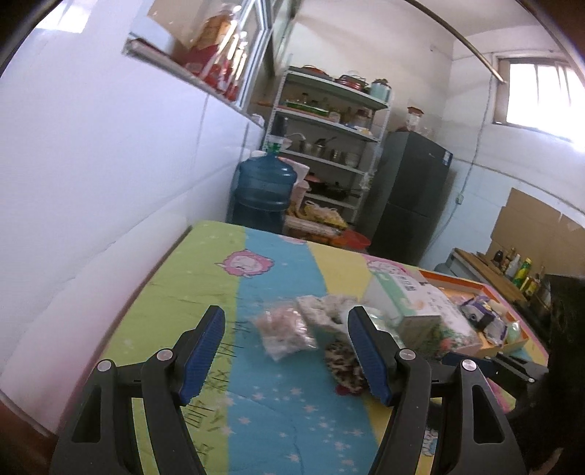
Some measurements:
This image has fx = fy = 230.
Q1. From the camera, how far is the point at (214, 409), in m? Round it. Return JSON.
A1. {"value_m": 0.14}

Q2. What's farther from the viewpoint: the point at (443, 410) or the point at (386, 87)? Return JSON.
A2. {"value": "point at (386, 87)"}

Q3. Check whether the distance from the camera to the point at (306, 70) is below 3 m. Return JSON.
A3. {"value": true}

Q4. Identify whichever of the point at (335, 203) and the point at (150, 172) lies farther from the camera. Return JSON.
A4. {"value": "point at (335, 203)"}

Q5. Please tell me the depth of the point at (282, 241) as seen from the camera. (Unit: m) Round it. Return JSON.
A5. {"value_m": 0.45}

